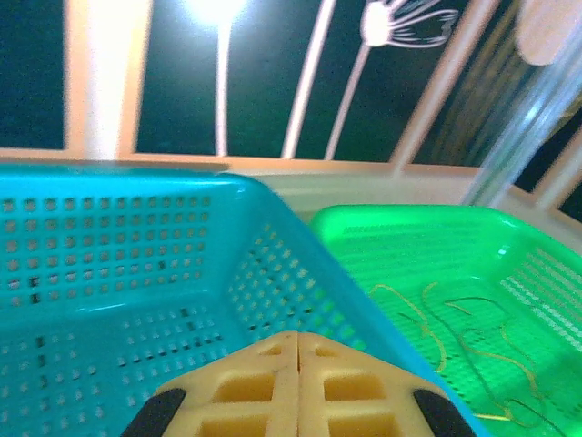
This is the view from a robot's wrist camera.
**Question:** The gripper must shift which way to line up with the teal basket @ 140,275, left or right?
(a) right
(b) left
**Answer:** (b)

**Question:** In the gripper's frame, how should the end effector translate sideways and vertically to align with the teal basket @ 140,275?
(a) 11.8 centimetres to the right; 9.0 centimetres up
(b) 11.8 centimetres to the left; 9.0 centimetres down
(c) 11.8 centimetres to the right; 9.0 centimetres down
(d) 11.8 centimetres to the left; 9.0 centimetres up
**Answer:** (b)

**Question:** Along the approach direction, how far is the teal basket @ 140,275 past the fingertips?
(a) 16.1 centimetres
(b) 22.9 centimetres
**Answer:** (a)

